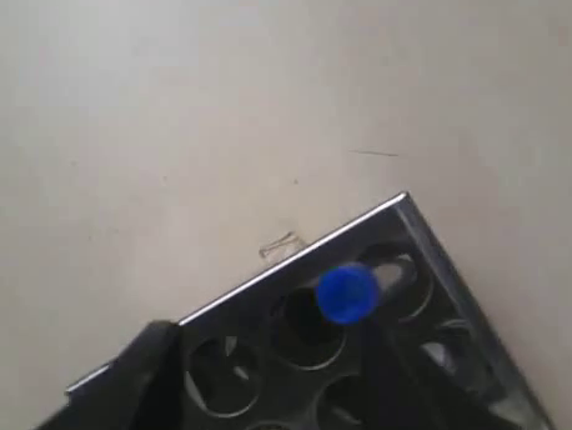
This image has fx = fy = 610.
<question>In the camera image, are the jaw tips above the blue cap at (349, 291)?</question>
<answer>No</answer>
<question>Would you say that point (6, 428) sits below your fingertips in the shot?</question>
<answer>Yes</answer>
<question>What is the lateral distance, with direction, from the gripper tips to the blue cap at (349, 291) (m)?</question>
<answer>Right 0.016 m</answer>
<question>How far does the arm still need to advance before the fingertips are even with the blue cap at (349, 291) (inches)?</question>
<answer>0.5 in</answer>
